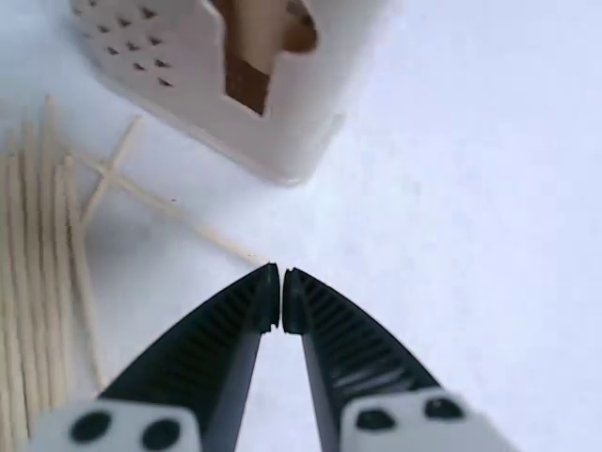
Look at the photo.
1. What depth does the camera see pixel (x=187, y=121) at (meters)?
0.235 meters
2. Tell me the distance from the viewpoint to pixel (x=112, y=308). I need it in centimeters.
21.1 centimeters
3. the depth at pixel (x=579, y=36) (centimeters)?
30.0 centimeters
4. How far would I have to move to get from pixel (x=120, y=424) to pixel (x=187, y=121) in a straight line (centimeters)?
19.0 centimeters
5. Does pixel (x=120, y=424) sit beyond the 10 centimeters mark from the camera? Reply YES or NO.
NO
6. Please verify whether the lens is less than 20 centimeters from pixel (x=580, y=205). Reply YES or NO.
NO
